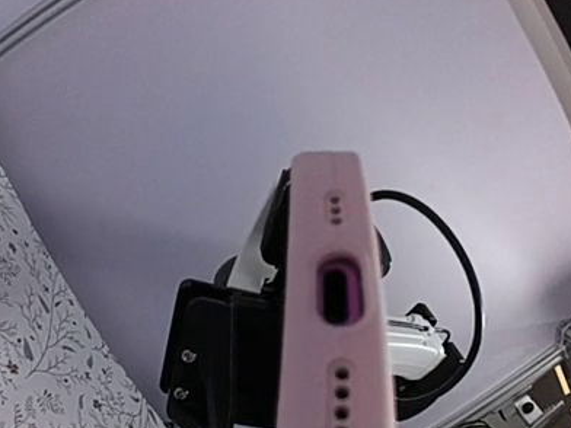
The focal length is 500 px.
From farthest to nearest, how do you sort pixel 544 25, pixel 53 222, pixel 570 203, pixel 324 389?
pixel 544 25, pixel 570 203, pixel 53 222, pixel 324 389

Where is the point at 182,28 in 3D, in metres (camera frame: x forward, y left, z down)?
(0.784, 0.175, -0.310)

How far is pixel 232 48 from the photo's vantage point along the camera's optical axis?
2.602 ft

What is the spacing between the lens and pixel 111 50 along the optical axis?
778 millimetres

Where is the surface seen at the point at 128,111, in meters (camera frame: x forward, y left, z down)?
(0.787, 0.261, -0.170)

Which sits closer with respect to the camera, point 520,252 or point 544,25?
point 520,252

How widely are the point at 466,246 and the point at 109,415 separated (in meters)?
0.65

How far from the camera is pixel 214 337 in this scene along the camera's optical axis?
211 millimetres

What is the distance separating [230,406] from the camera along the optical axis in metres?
0.18

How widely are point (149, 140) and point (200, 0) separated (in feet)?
0.83

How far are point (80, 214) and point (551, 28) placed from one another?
2498 mm

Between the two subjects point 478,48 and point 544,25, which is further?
point 544,25

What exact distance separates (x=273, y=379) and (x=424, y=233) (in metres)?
0.65

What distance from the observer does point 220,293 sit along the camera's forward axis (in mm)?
249

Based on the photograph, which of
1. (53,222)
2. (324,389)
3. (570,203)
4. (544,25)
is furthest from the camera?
(544,25)

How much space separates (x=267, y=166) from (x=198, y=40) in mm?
243

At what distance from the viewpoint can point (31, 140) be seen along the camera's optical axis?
775mm

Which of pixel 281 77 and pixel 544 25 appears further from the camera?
pixel 544 25

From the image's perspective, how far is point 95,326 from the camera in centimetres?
79.9

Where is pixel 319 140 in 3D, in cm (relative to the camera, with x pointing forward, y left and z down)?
(81.3, -5.6, -12.1)

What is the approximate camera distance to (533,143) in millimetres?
838

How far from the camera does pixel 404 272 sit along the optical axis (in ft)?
2.75

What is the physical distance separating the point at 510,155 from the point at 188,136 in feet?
1.87
